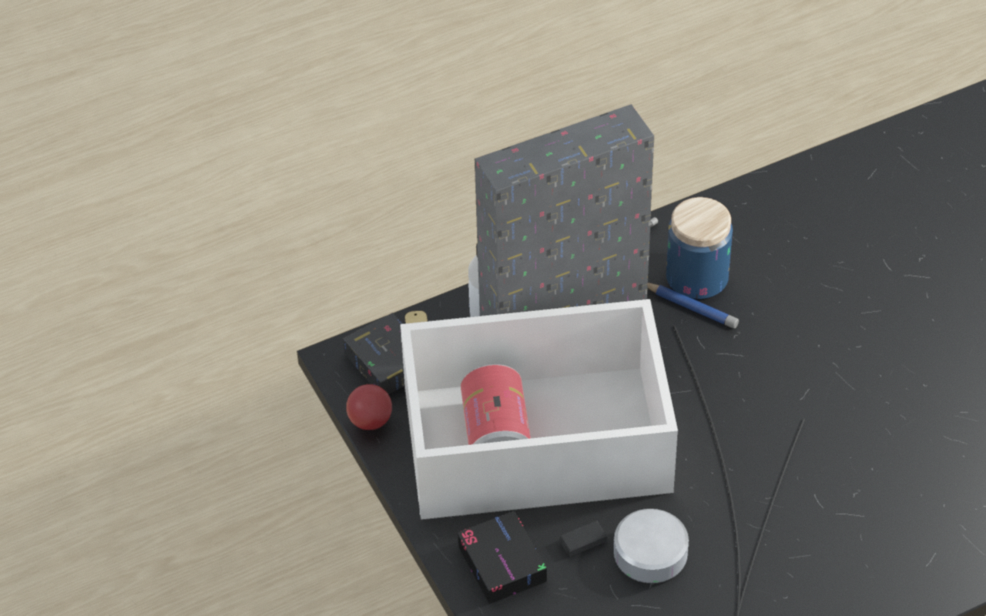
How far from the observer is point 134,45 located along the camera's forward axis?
4439 mm

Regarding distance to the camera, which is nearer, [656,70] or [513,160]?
[513,160]

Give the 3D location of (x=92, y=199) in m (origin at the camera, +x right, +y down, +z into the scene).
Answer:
(-0.700, -0.189, 4.185)

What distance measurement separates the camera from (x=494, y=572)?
272.9cm

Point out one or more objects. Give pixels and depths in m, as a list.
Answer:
- box (501, 557): 2.742 m
- ball (369, 406): 2.862 m

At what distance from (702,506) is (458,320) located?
36.2cm

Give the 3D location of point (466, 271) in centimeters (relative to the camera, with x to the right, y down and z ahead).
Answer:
(-4.5, -6.2, 406.1)

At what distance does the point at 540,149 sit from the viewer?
274.9cm

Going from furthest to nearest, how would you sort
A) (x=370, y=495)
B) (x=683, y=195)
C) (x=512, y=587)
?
(x=683, y=195) → (x=370, y=495) → (x=512, y=587)

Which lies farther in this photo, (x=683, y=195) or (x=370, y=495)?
(x=683, y=195)

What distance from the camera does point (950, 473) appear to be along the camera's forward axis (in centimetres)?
284.3

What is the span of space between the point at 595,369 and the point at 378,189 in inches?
51.89

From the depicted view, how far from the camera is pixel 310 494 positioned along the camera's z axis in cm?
376.2

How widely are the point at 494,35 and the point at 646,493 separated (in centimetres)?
177.4

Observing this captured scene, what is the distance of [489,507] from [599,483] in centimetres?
13.2

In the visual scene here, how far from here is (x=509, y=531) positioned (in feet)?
9.07

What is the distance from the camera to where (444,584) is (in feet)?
9.03

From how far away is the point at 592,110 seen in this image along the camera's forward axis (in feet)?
14.13
